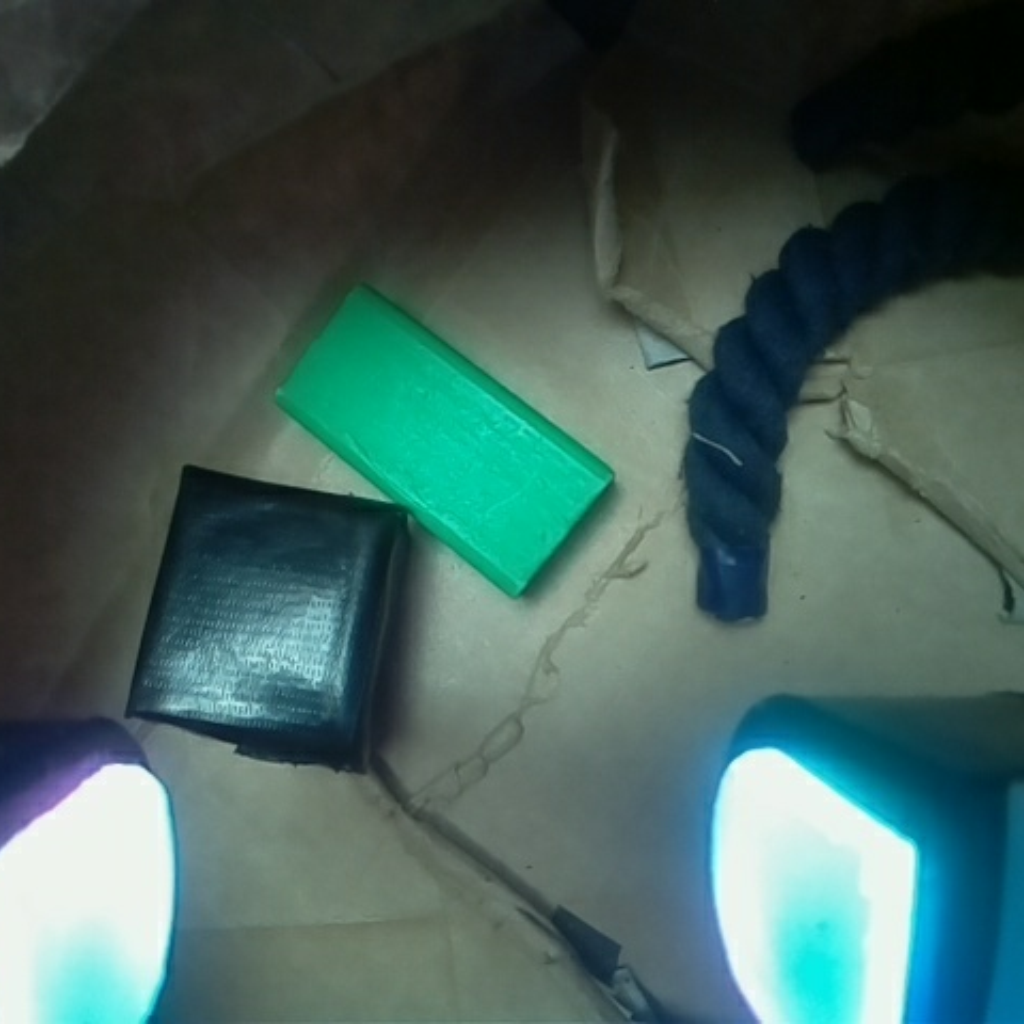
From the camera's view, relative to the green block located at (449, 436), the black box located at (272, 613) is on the left.
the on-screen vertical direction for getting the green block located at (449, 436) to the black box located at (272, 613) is down
